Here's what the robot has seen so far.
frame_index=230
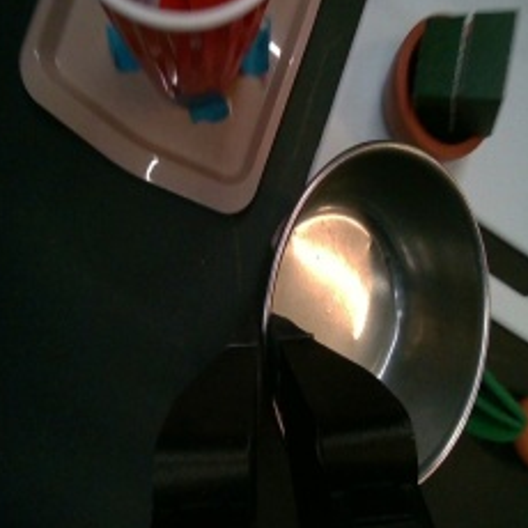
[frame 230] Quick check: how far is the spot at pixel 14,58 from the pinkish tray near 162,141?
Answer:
Estimated: 9.6 centimeters.
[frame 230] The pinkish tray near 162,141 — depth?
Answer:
Close to 23.1 centimeters.
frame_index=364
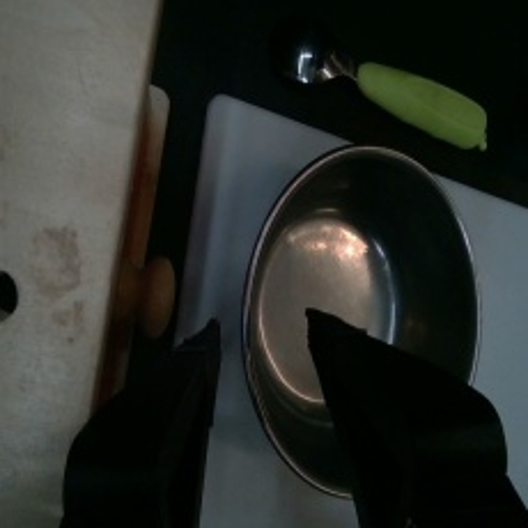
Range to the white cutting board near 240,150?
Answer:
It's roughly 20.4 centimeters from the lens.
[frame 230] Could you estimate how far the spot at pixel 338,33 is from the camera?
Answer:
Approximately 24.4 centimeters.
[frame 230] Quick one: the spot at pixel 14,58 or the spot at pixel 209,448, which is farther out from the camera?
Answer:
The spot at pixel 14,58 is the farther one.
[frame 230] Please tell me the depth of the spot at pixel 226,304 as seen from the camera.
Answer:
It's roughly 23.9 centimeters from the lens.
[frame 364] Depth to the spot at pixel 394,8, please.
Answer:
Close to 22.8 centimeters.
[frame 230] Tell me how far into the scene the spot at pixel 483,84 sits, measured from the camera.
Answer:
Estimated at 18.5 centimeters.
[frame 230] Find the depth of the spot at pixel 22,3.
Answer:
It's 22.0 centimeters away.
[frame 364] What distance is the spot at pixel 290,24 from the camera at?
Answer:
Roughly 20.9 centimeters.
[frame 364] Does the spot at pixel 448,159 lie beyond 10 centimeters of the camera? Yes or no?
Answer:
yes
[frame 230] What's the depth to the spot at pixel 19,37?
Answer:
It's about 21.9 centimeters away.
